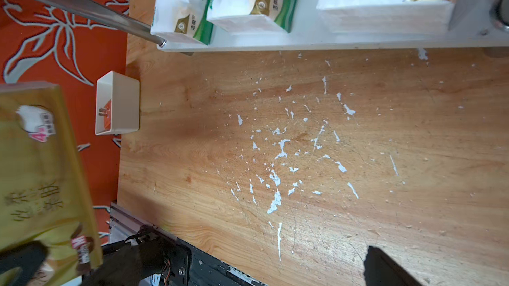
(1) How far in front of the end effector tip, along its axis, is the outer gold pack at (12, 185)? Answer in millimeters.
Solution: 66 mm
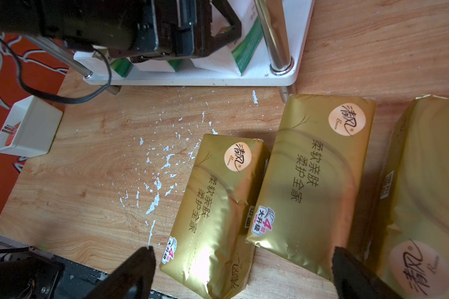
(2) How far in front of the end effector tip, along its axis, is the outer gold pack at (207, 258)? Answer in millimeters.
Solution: 50 mm
